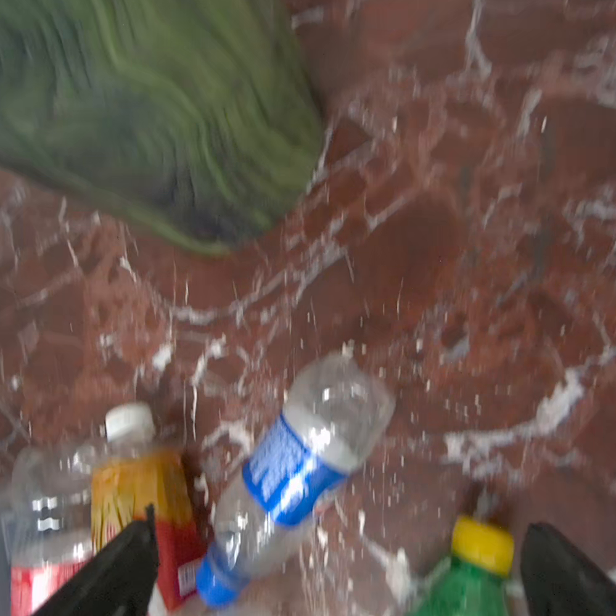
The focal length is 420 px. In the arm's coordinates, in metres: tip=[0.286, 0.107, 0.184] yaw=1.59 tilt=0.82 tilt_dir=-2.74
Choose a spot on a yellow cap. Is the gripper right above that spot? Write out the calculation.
Yellow cap: at (482, 545)
Spot straight below the gripper: (439, 472)
Gap right in the picture ≈ 0.023 m
Gap up in the picture ≈ -0.029 m
Picture right, in the arm's axes = (cos(yaw), sin(yaw)) = (cos(1.59), sin(1.59)) = (-0.019, 1.000)
Picture up, in the arm's axes = (-sin(yaw), cos(yaw)) = (-1.000, -0.019)
Move = gap right · picture right + gap up · picture up = 0.023 · (-0.019, 1.000) + (-0.029) · (-1.000, -0.019) = (0.029, 0.024) m
Goal = tip + move = (0.286, 0.107) + (0.029, 0.024) = (0.315, 0.131) m
Length of the move = √(0.029² + 0.024²) = 0.038 m
Lined up (within 0.02 m)? 0.038 ≥ 0.02, so no
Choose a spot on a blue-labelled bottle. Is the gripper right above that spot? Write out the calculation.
Blue-labelled bottle: at (318, 443)
Spot straight below the gripper: (439, 472)
Gap right in the picture ≈ -0.056 m
Gap up in the picture ≈ 0.017 m
Picture right, in the arm's axes = (cos(yaw), sin(yaw)) = (cos(1.59), sin(1.59)) = (-0.019, 1.000)
Picture up, in the arm's axes = (-sin(yaw), cos(yaw)) = (-1.000, -0.019)
Move = gap right · picture right + gap up · picture up = -0.056 · (-0.019, 1.000) + 0.017 · (-1.000, -0.019) = (-0.016, -0.056) m
Goal = tip + move = (0.286, 0.107) + (-0.016, -0.056) = (0.270, 0.051) m
Length of the move = √((-0.016)² + (-0.056)²) = 0.058 m
Lined up (within 0.02 m)? 0.058 ≥ 0.02, so no
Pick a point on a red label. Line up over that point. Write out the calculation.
Red label: at (34, 581)
Spot straight below the gripper: (439, 472)
Gap right in the picture ≈ -0.250 m
Gap up in the picture ≈ -0.063 m
Picture right, in the arm's axes = (cos(yaw), sin(yaw)) = (cos(1.59), sin(1.59)) = (-0.019, 1.000)
Picture up, in the arm's axes = (-sin(yaw), cos(yaw)) = (-1.000, -0.019)
Move = gap right · picture right + gap up · picture up = -0.250 · (-0.019, 1.000) + (-0.063) · (-1.000, -0.019) = (0.068, -0.249) m
Goal = tip + move = (0.286, 0.107) + (0.068, -0.249) = (0.354, -0.142) m
Length of the move = √(0.068² + (-0.249)²) = 0.258 m
Lined up before moving (within 0.02 m)? 0.258 ≥ 0.02, so no
